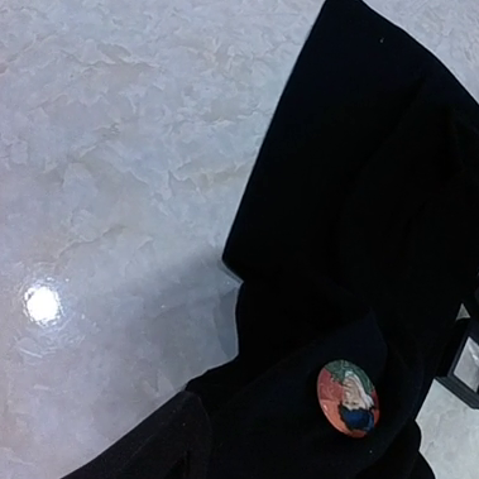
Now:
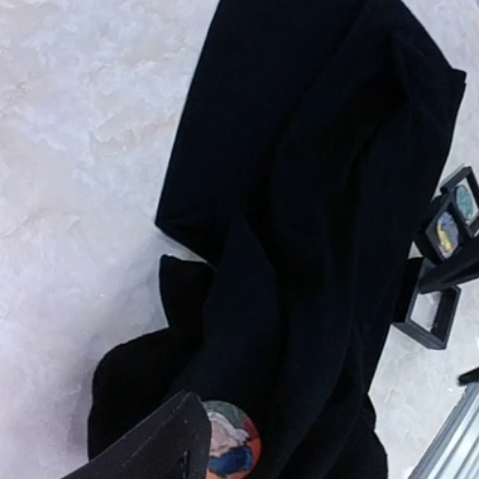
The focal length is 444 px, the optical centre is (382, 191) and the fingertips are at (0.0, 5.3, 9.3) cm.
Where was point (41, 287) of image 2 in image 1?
[109, 289]
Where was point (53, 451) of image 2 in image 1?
[91, 431]
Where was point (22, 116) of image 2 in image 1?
[113, 150]
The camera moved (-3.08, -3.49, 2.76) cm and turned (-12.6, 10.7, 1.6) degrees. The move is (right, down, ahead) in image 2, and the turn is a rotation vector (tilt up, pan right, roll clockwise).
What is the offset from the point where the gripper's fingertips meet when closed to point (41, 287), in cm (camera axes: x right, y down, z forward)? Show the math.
Match in image 1: (109, 289)
Lens distortion: large, but it has little effect on this depth
Corrected for the turn = (109, 289) rotated by (12.6, -10.7, -1.6) degrees = (-9, 206)
Disparity in y = 206 - 287 = -81 px
Pixels from centre = 206 - 191 = 15 px
Depth = (focal length · move down - pixels from centre · move ahead) / disparity = (444 · (-3.49) - 15 · 2.76) / (-81) = (-1549.56 - 41.4) / (-81) = -1590.96 / (-81) = 19.6 cm
Right of the camera ≈ -19.4 cm
Down from the camera ≈ 5.5 cm
From the fingertips = (right, down, depth) - fingertips = (-19.4, 5.5, 19.6) - (0.0, 5.3, 9.3) = (-19.4, 0.2, 10.3) cm
Between the fingers? no
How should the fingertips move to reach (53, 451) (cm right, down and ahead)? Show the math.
Match in image 1: (91, 431)
Lens distortion: too large to triangulate
Depth by eye ≈ 17.0 cm
Right of the camera ≈ -18.5 cm
Down from the camera ≈ 14.7 cm
From the fingertips = (right, down, depth) - fingertips = (-18.5, 14.7, 17.0) - (0.0, 5.3, 9.3) = (-18.5, 9.4, 7.7) cm
Between the fingers? no
